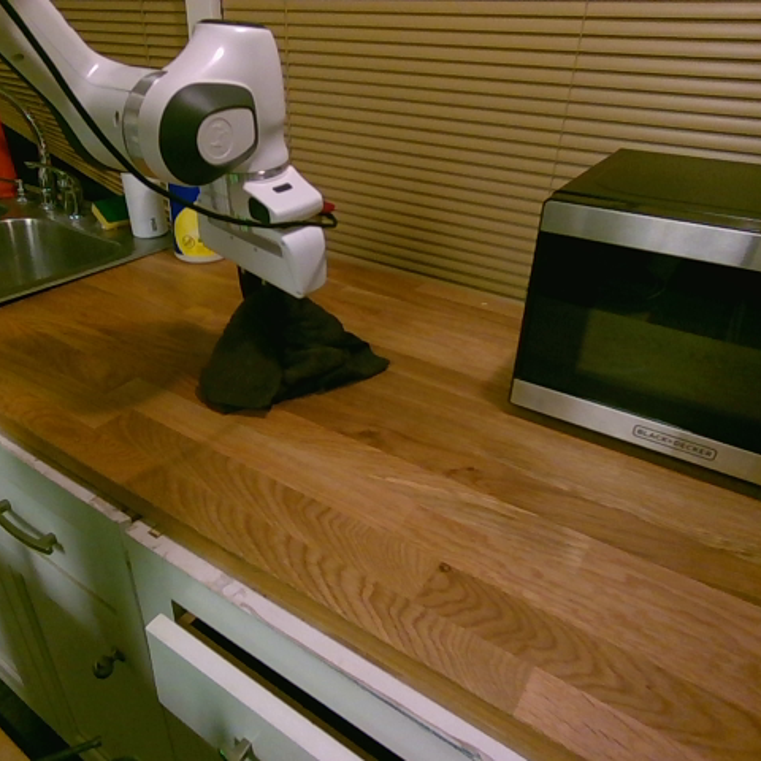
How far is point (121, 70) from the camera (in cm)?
55.5
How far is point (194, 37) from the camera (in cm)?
54.9
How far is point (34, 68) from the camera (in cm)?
52.0
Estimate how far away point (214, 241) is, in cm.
74.3
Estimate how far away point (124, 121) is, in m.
0.533
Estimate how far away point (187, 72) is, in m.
0.525
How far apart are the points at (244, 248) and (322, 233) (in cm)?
10.4
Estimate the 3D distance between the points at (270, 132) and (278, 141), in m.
0.017
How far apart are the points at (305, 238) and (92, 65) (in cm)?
24.4
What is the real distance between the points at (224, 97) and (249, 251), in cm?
18.8
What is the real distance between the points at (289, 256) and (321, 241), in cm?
3.8
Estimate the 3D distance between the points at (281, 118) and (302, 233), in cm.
11.3
